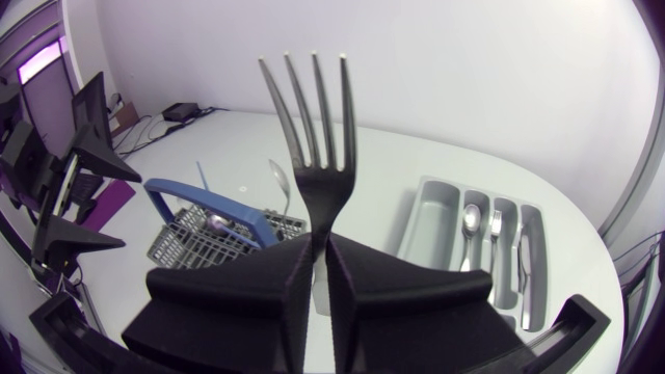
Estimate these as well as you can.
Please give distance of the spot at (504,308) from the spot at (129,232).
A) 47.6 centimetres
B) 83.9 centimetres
B) 83.9 centimetres
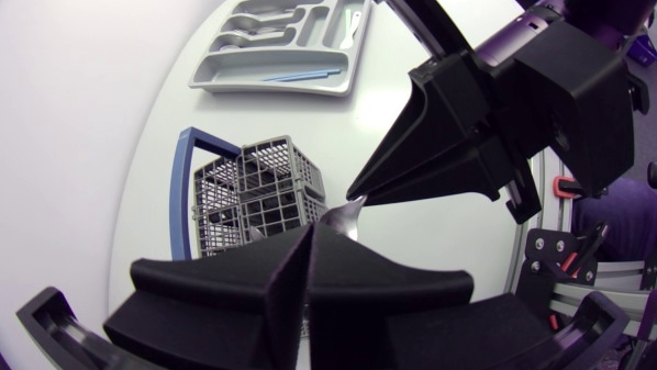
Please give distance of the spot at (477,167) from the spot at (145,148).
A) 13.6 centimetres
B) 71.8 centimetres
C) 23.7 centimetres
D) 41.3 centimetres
B) 71.8 centimetres
